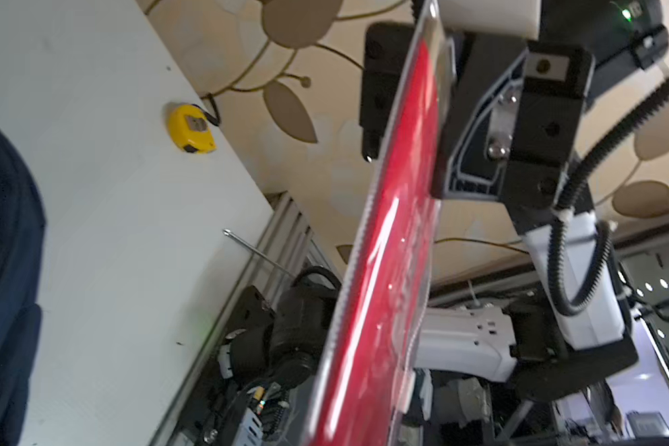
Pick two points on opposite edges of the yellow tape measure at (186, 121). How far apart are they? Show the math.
True size ≈ 6.1 cm
Edge pixels: (182, 104), (196, 153)
Size in the image = sqrt((196 - 182)^2 + (153 - 104)^2) = 51 px
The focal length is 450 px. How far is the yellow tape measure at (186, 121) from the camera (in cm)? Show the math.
Distance from the camera = focal length * true size / size in the image = 450 * 6.1 / 51 = 53.8 cm
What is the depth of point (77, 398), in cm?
37.1
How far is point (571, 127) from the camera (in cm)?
20.8
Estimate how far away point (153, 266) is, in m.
0.477
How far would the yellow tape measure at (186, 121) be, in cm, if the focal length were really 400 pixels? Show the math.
Distance from the camera = focal length * true size / size in the image = 400 * 6.1 / 51 = 47.8 cm
